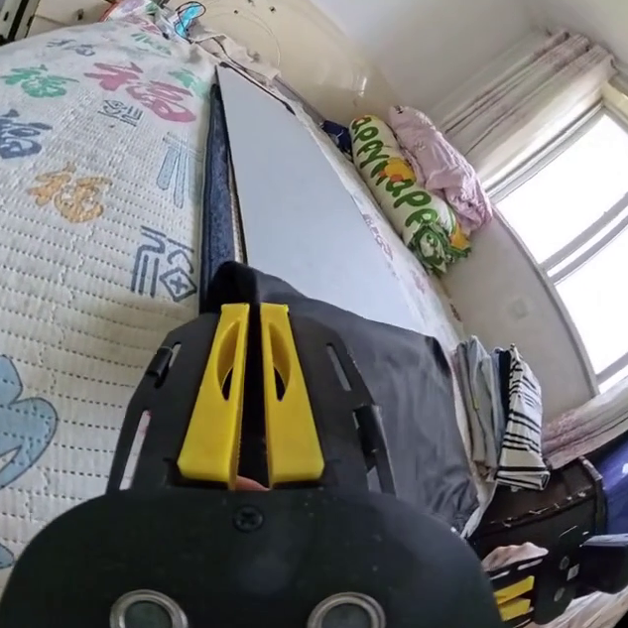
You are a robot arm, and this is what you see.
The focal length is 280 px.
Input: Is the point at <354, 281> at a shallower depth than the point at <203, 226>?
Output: no
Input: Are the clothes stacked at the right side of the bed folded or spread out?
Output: Folded
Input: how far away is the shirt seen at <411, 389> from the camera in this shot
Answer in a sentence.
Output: From the lens, the shirt seen at <411, 389> is about 0.46 m away.
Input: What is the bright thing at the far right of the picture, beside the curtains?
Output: A window
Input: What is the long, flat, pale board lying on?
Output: The pale board is lying on the bed.
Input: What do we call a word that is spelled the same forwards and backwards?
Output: A word spelled the same in both directions is called a palindrome.
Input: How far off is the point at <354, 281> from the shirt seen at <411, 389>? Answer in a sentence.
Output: As the crow flies, the shirt seen at <411, 389> to the point at <354, 281> is 0.22 m.
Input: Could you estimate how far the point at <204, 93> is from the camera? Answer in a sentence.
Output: The distance from the camera to the point at <204, 93> comes out to 0.57 m.
